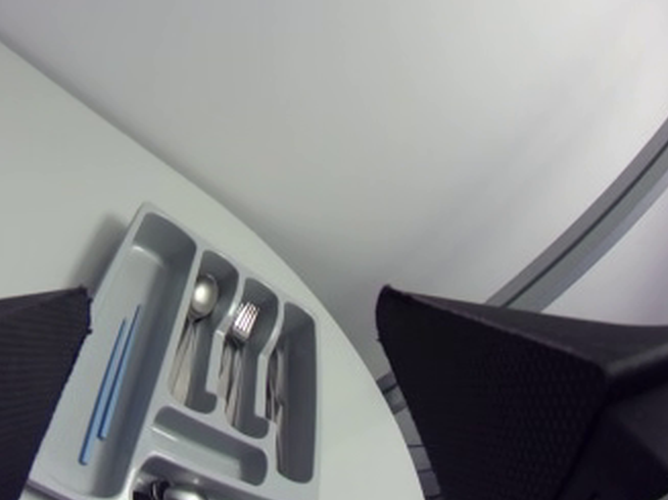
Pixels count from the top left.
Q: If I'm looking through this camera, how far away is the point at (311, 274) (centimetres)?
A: 91.5 cm.
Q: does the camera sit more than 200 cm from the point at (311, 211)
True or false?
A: False.
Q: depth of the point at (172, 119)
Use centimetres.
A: 70.1 cm.
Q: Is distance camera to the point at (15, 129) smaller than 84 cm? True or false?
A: True.
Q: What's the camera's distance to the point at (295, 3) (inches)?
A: 24.3 in.
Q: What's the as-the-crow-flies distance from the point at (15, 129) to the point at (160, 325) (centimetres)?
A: 32.8 cm.
